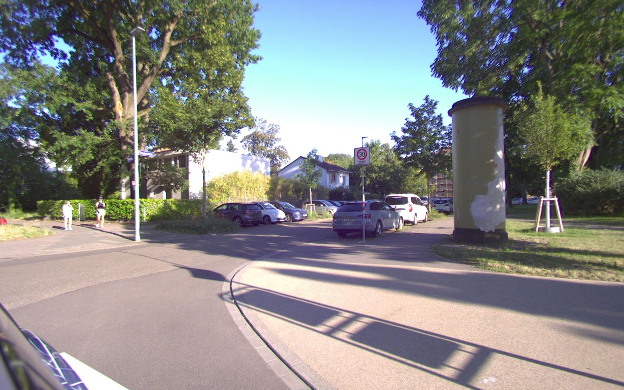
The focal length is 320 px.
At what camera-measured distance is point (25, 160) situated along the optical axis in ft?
117

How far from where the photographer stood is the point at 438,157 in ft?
78.1

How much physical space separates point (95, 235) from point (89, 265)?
9.31 metres

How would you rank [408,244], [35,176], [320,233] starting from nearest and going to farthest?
[408,244], [320,233], [35,176]

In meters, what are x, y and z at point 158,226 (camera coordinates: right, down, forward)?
(-9.11, 1.95, 19.82)

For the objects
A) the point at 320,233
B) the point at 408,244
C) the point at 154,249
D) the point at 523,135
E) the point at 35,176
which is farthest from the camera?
the point at 35,176

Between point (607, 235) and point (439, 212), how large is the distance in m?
14.0

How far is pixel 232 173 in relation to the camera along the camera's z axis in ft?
86.8

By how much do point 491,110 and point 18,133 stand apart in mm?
51828

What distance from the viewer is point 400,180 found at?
6283cm

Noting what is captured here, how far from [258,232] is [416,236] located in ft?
27.8

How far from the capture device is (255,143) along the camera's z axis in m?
62.3

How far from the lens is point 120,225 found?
2098 cm

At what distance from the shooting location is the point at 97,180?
30521 mm

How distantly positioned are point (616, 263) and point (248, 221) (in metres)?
15.9

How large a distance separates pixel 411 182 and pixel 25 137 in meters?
64.0

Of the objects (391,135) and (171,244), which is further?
(391,135)

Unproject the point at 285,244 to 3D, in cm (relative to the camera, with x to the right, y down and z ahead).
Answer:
(-80, 180, 1181)

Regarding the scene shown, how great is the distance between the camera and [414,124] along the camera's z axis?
23.3 m

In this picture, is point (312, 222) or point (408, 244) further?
point (312, 222)

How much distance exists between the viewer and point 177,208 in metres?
21.9

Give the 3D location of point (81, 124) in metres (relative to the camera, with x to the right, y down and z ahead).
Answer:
(-19.42, -5.78, 27.87)

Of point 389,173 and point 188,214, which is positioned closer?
point 188,214
